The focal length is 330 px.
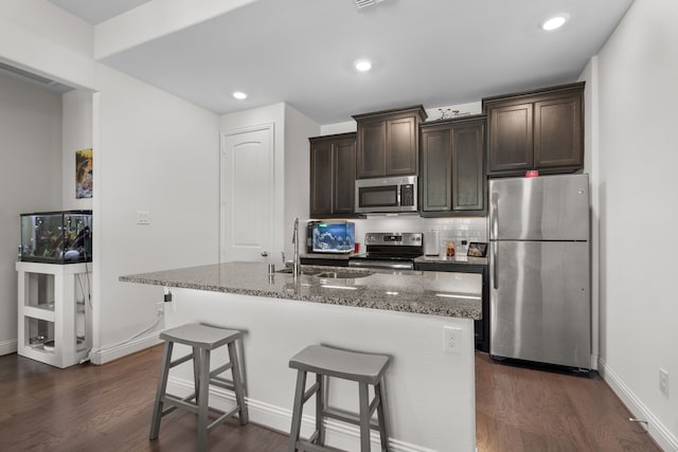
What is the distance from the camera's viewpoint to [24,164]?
10.4 feet

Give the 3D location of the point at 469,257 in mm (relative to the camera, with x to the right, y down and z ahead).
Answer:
(1388, 337, 3447)

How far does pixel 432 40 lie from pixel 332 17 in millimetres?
799

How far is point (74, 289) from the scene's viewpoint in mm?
2809

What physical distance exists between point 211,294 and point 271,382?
0.65m

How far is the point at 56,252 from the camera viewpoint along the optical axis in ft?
9.11

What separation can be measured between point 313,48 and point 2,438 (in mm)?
3168

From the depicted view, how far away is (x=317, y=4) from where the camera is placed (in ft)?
6.86

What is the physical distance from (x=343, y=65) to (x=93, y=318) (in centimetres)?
311

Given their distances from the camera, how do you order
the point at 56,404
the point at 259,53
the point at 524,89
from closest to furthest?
1. the point at 56,404
2. the point at 259,53
3. the point at 524,89

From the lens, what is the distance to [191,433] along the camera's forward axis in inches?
72.5

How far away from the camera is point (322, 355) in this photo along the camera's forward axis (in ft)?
4.97

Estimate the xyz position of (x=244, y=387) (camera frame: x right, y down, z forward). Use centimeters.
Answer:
(-57, 97, 196)

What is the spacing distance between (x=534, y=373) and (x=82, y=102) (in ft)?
16.0

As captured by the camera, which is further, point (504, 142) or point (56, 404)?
point (504, 142)

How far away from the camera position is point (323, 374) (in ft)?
4.51

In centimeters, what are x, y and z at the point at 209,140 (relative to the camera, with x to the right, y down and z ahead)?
(-159, -105, 397)

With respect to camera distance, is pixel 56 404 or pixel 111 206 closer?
pixel 56 404

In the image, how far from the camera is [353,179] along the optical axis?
402 cm

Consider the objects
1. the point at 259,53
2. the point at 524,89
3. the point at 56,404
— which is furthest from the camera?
the point at 524,89

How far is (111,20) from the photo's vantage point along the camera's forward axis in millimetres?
2707

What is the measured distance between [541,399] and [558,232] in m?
1.28
